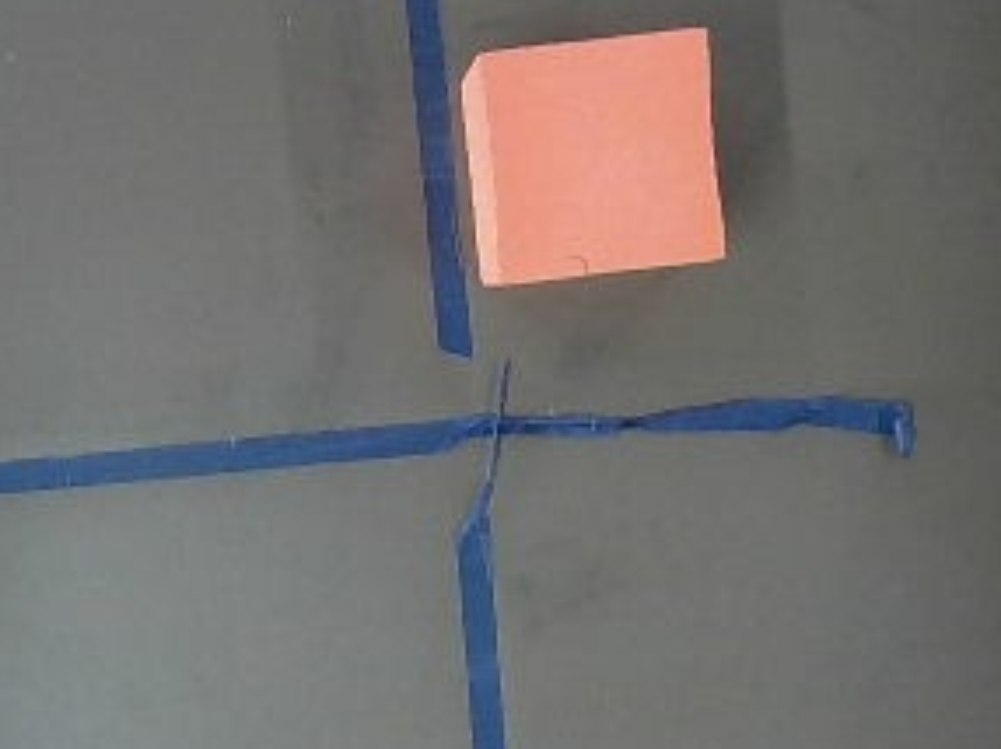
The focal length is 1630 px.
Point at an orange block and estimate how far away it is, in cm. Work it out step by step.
Pixel: (589, 134)
Endpoints: (472, 169), (712, 145)
Apparent span = √((712 − 472)² + (169 − 145)²) = 241 px
Real span ≈ 6.3 cm
Depth = focal length × real span ÷ apparent span = 1630 × 6.3 ÷ 241 = 42.6 cm
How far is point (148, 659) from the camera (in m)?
0.498
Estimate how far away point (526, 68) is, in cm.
42.4
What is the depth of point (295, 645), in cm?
49.8
